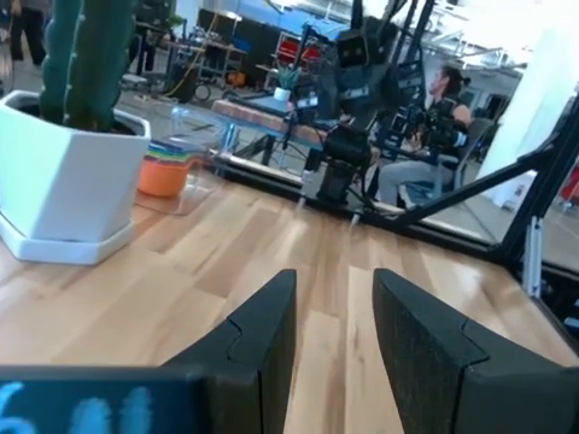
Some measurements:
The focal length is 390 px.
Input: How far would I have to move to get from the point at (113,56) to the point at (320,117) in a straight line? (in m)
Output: around 0.29 m
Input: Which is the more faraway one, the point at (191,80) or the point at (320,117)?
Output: the point at (191,80)
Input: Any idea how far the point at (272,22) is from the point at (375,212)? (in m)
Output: around 4.42 m
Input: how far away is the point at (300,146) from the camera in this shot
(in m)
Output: around 1.78 m
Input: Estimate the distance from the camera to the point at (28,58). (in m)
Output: around 4.19 m
